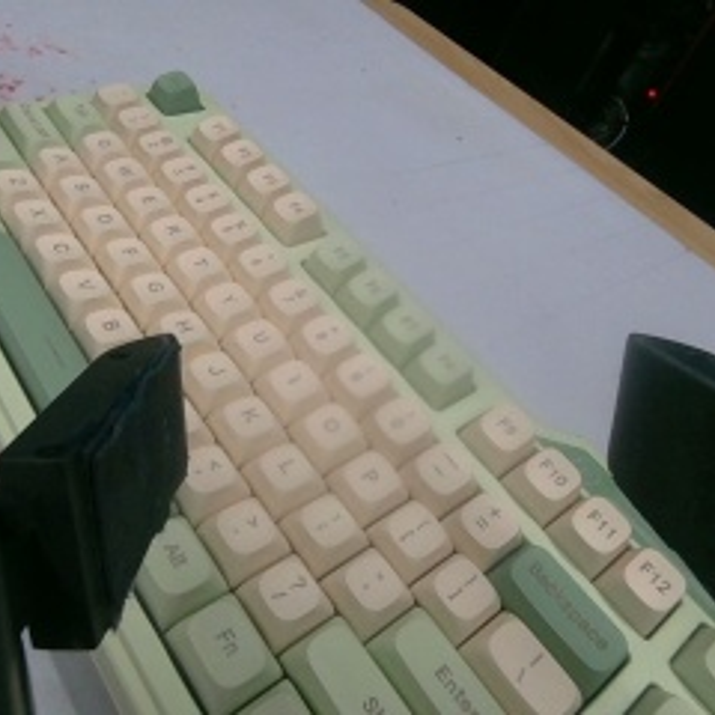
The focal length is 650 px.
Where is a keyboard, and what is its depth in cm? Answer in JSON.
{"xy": [406, 561], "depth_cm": 16.6}
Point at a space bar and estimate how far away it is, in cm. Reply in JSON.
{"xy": [43, 353], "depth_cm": 18.1}
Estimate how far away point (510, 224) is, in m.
0.359
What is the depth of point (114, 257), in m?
0.212
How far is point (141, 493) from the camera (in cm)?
8.2
